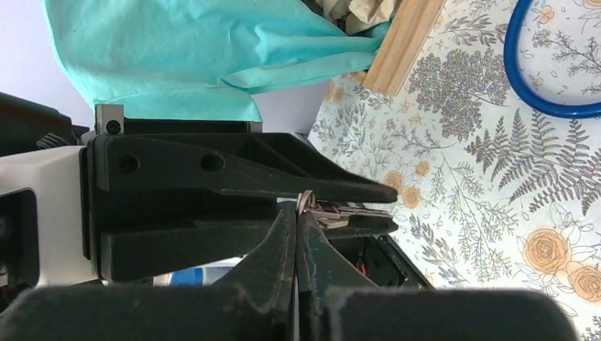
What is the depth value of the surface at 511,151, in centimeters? In this image, the depth of the surface at 511,151 is roughly 39.1 centimeters.
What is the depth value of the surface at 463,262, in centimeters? In this image, the depth of the surface at 463,262 is roughly 42.0 centimeters.
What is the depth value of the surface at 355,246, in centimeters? In this image, the depth of the surface at 355,246 is roughly 54.9 centimeters.
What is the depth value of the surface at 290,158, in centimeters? In this image, the depth of the surface at 290,158 is roughly 20.4 centimeters.
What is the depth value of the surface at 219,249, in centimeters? In this image, the depth of the surface at 219,249 is roughly 17.5 centimeters.
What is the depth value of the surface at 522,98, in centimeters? In this image, the depth of the surface at 522,98 is roughly 38.1 centimeters.
